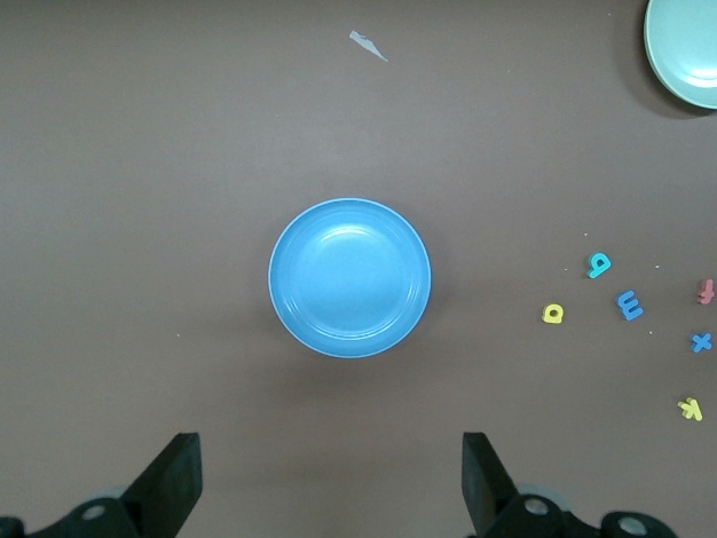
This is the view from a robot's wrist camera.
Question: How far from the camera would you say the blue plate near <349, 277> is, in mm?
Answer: 559mm

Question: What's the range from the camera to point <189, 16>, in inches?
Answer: 20in

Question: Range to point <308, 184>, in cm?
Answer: 55cm

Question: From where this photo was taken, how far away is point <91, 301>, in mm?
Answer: 559mm

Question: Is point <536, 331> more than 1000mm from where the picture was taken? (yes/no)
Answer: No

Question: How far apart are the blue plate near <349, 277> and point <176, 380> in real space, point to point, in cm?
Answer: 26cm

